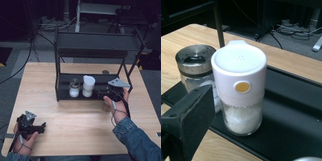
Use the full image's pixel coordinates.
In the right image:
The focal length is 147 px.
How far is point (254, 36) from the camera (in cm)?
183.4
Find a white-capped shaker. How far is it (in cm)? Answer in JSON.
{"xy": [239, 88], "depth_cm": 14.7}
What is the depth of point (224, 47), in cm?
16.7
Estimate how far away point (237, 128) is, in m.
0.21
